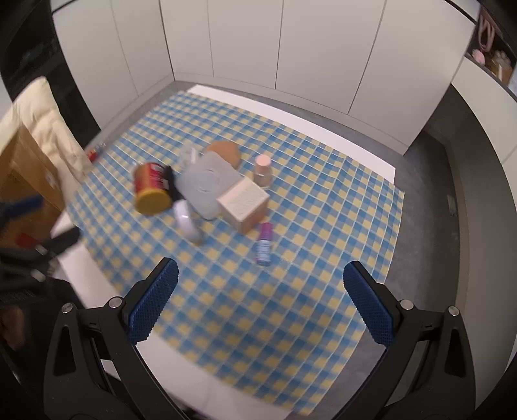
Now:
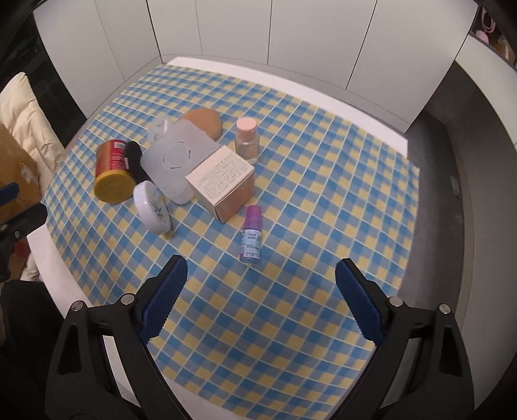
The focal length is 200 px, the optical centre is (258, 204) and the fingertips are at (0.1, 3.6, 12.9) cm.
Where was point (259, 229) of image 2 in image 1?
[270, 240]
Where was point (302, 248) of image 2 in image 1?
[302, 256]
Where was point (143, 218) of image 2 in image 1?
[182, 229]
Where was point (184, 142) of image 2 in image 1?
[213, 171]
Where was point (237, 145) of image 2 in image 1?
[254, 175]
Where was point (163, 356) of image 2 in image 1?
[188, 341]
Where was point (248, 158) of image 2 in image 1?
[262, 186]
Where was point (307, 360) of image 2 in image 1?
[305, 346]
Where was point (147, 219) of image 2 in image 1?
[186, 230]
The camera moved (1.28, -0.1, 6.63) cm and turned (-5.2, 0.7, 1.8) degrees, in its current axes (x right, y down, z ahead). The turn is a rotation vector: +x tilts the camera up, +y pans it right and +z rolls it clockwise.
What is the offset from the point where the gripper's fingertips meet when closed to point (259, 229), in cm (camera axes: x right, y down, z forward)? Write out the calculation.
Match in image 1: (270, 240)
Lens distortion: small
Without the rotation = (270, 240) rotated by (5.2, -0.7, -1.8) degrees = (268, 221)
Parallax in x = 268 − 259 = 9 px, too small to triangulate
Depth ≈ 19.1 cm
Right of the camera = (x − centre x) × depth / focal length = (259 − 258) × 19.1 / 200 = 0.1 cm
Down from the camera = (y − centre y) × depth / focal length = (229 − 204) × 19.1 / 200 = 2.4 cm
Offset = (right, down, depth) − fingertips = (0.1, 2.4, 19.1) − (0.1, 3.6, 12.9) = (0.0, -1.2, 6.2) cm
Would closing now pinch that exact spot? no
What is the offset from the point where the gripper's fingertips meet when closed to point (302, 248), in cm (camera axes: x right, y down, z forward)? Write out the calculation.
Match in image 1: (302, 256)
Lens distortion: small
Without the rotation = (302, 256) rotated by (5.2, -0.7, -1.8) degrees = (300, 236)
Parallax in y = 236 − 248 = -12 px
Pixels from centre = 236 − 204 = 32 px
Depth = (focal length × move down − pixels from centre × move ahead) / parallax = (200 × (-0.1) − 32 × 6.63) / (-12) = (-20 − 212.16) / (-12) = -232.16 / (-12) = 19.3 cm
Right of the camera ≈ 4.4 cm
Down from the camera ≈ 4.4 cm
Offset = (right, down, depth) − fingertips = (4.4, 4.4, 19.3) − (0.1, 3.6, 12.9) = (4.3, 0.8, 6.4) cm
Would closing now pinch that exact spot? no
